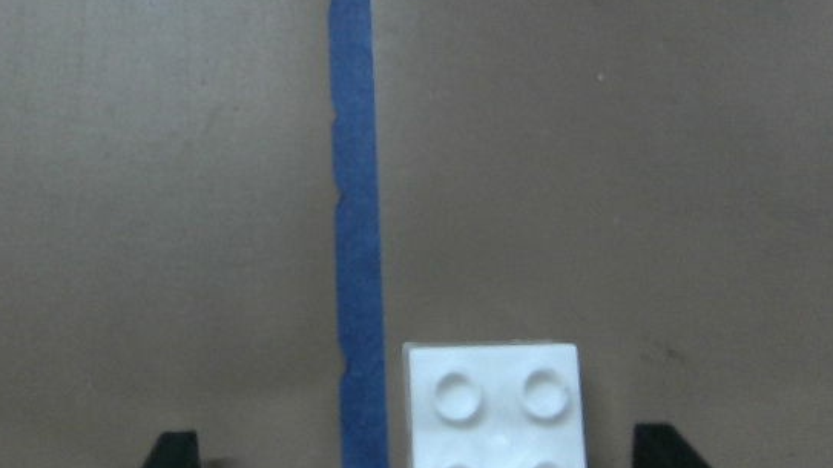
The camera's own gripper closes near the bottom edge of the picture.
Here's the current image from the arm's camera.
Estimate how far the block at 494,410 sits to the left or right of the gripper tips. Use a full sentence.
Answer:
Measured left/right from the fingertips, the block at 494,410 sits 1.4 centimeters to the right.
